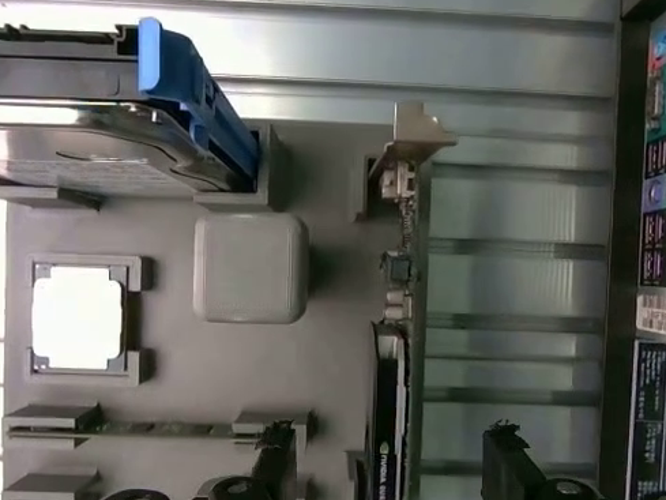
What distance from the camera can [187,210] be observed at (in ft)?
0.922

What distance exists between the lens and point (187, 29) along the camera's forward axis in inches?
11.53

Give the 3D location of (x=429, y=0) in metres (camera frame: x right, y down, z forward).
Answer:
(0.051, -0.131, 0.287)

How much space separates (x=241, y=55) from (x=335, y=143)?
0.069m

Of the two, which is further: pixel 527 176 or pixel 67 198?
pixel 527 176

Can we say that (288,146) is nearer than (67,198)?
No

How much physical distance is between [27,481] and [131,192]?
0.153 metres

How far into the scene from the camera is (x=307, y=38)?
0.290 meters

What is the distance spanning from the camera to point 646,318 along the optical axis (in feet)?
0.827

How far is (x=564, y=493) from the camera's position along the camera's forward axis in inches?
3.86

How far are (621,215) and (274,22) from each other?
8.08 inches

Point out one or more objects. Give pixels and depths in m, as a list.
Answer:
- hard drive (63, 120): 0.137 m
- processor (82, 315): 0.266 m
- gpu (391, 413): 0.200 m
- memory stick (155, 427): 0.268 m

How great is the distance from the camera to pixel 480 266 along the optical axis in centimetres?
28.2

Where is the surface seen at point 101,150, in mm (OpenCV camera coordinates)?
(-69, -30, 166)

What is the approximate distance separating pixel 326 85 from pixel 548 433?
8.69 inches

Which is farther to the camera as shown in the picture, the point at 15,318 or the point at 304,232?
the point at 15,318

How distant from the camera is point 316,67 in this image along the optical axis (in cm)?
28.9

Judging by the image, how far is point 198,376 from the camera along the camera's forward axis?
27.9 cm
